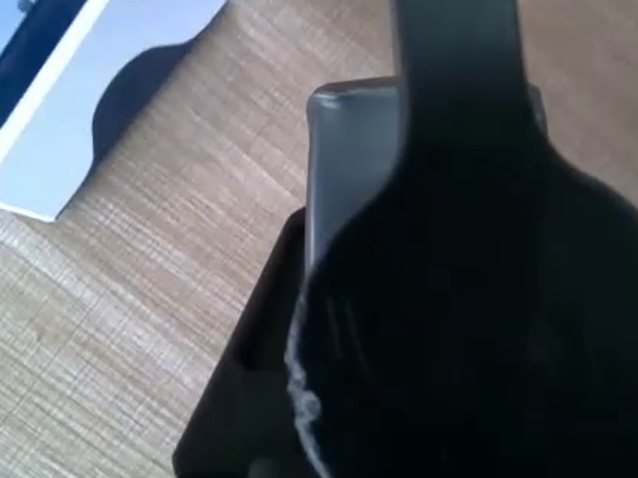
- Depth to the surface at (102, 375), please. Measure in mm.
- The depth is 199 mm.
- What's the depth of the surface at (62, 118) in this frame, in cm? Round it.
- I'd say 16 cm.
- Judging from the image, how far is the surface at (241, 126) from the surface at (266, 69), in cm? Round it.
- Around 3 cm.
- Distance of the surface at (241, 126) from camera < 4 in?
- no
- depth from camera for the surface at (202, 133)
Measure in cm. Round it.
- Maybe 20 cm.
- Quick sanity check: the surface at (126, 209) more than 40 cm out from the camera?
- no
